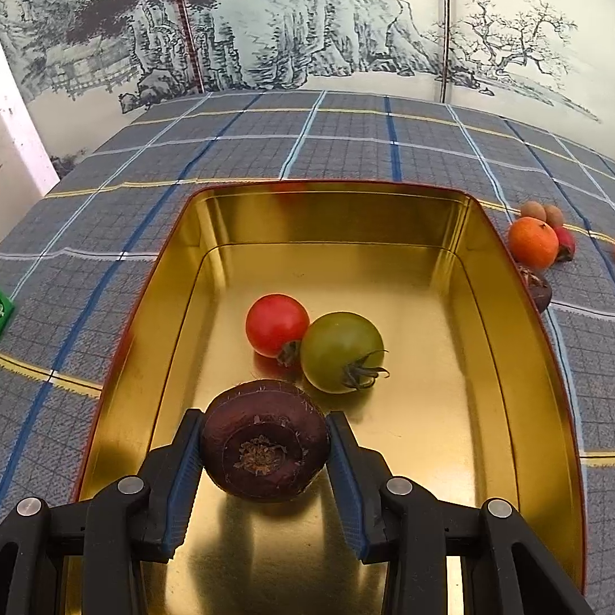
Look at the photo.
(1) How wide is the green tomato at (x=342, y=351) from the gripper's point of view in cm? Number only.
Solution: 4
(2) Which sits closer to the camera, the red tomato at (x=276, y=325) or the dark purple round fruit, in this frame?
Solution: dark purple round fruit
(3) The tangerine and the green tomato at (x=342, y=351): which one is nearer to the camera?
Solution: green tomato
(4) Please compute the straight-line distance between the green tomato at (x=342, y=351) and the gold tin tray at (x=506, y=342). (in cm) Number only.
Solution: 9
